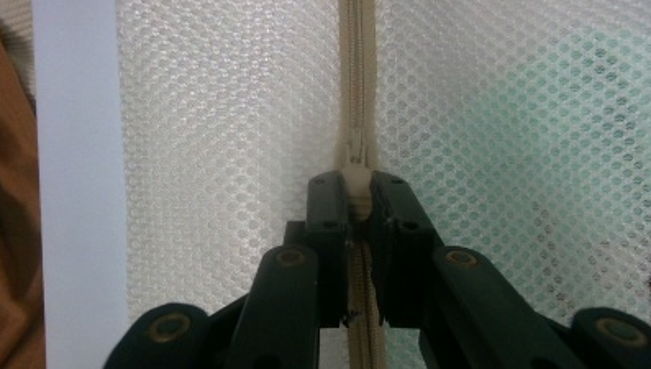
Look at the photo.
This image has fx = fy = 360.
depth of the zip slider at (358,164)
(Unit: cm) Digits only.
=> 10.6
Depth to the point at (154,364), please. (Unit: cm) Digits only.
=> 5.0
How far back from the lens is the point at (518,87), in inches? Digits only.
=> 4.9
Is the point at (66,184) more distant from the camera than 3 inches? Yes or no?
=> Yes.
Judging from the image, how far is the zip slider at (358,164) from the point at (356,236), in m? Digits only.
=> 0.022
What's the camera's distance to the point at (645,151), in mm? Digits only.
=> 118
